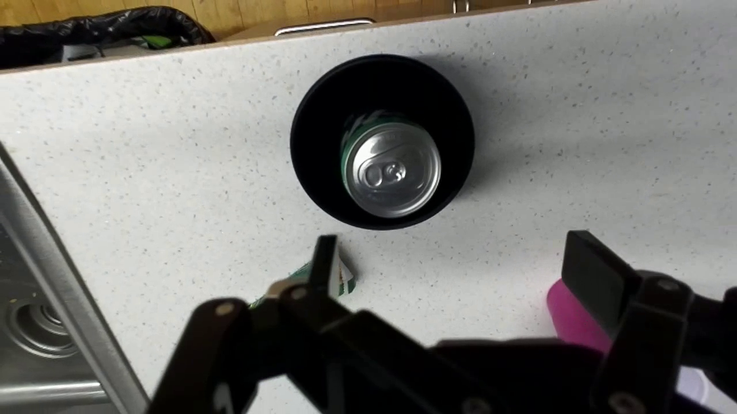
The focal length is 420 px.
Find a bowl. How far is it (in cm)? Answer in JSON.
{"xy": [316, 133], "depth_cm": 29.6}
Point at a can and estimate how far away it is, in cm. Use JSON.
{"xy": [393, 170], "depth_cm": 24.2}
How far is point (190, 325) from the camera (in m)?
0.102
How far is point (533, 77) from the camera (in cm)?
31.8
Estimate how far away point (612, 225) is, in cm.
38.2
